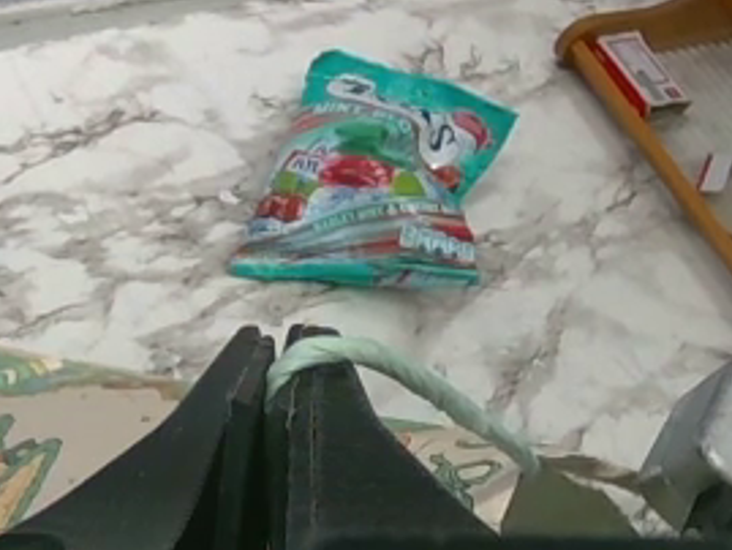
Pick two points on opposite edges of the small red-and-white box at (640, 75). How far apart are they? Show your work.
Actual size ≈ 6.7 cm
Edge pixels: (609, 36), (668, 111)
Size in the image = √((668 − 609)² + (111 − 36)²) = 95 px
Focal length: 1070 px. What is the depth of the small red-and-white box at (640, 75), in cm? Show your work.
Depth = focal length × actual size ÷ size in the image = 1070 × 6.7 ÷ 95 = 75.5 cm
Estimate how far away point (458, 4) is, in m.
0.762
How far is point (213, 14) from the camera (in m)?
0.691
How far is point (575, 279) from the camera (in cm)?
62.7
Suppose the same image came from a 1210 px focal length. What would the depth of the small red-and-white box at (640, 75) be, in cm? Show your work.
Depth = focal length × actual size ÷ size in the image = 1210 × 6.7 ÷ 95 = 85.3 cm
